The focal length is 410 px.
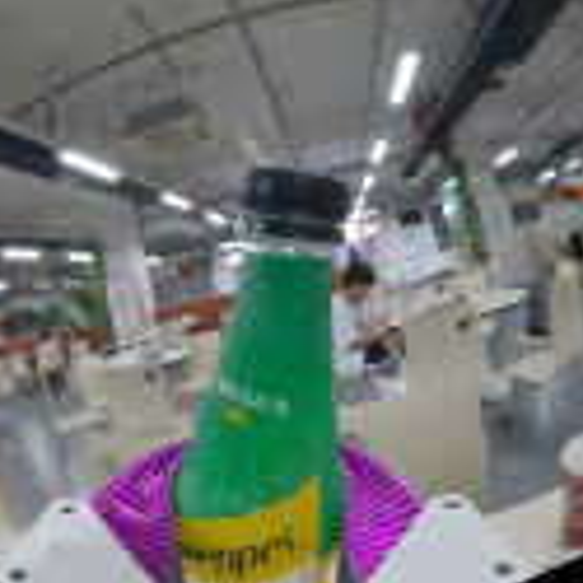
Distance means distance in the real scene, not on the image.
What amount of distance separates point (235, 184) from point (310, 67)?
350.5 centimetres

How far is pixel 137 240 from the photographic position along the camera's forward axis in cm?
711.9

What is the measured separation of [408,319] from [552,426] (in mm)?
1256

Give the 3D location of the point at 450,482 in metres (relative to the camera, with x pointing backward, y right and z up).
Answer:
(-0.701, 0.321, -0.377)

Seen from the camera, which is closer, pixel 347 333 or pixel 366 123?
pixel 347 333

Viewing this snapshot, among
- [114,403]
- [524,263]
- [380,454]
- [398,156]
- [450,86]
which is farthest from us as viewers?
[398,156]

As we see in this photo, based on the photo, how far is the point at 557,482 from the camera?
1.40 m

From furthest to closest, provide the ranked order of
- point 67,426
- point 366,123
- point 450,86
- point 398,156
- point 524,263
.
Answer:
point 398,156 > point 366,123 > point 524,263 > point 450,86 > point 67,426

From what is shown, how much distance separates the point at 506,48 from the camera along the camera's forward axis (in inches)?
125.27

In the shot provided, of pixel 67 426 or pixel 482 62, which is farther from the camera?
pixel 482 62

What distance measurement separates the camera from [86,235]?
719.8cm

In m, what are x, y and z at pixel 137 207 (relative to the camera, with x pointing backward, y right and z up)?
(-7.309, -2.929, 1.615)

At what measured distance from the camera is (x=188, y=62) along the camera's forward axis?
3.75m

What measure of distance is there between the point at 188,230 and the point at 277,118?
3296 mm

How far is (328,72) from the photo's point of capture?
445.9 centimetres

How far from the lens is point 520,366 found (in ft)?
5.76

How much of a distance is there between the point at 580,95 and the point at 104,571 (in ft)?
25.64

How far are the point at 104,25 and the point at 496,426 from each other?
14.347 ft

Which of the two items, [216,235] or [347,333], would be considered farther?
[216,235]

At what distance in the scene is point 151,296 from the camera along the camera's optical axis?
7.25 metres

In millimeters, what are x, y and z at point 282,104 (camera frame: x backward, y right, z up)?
(-5136, -93, 2529)

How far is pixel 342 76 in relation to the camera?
462.2 centimetres

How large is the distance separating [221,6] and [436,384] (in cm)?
347.6
